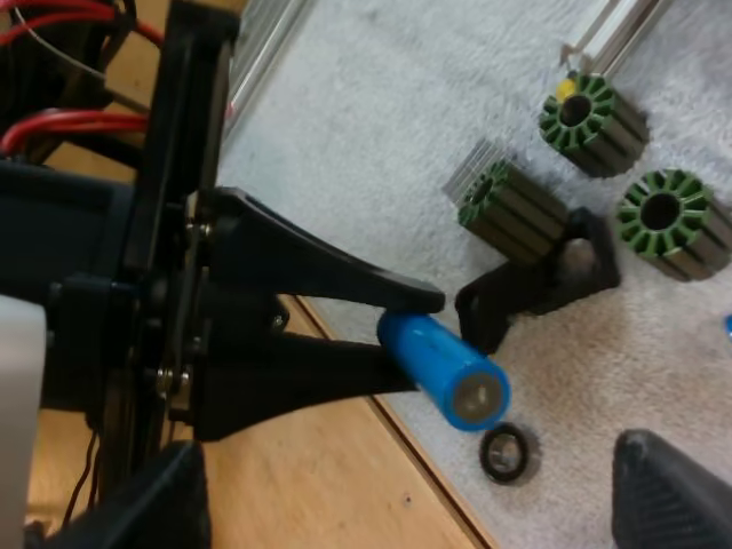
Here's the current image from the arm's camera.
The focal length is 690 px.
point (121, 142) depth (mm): 1536
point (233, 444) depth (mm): 532
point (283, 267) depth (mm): 195
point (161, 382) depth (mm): 183
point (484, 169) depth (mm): 390
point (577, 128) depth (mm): 342
